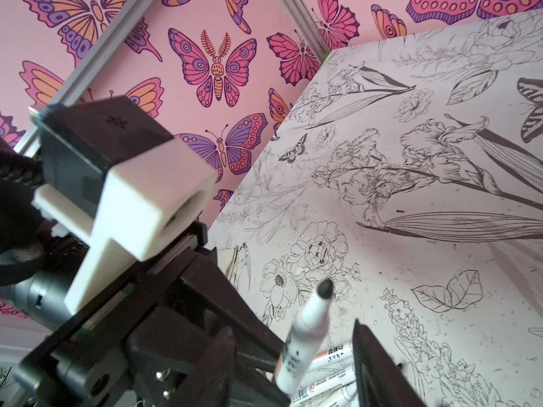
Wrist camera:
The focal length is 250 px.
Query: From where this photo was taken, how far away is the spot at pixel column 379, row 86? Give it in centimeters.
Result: I'd estimate 46.7 centimeters.
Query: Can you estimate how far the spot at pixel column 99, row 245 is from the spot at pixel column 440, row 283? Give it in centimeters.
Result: I'd say 29.4 centimeters.
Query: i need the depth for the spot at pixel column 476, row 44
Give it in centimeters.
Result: Roughly 35.4 centimeters.
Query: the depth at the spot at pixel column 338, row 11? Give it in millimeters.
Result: Around 583 millimeters.
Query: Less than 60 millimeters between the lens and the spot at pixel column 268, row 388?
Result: no
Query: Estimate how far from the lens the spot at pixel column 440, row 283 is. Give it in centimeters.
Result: The spot at pixel column 440, row 283 sits about 24.8 centimeters away.
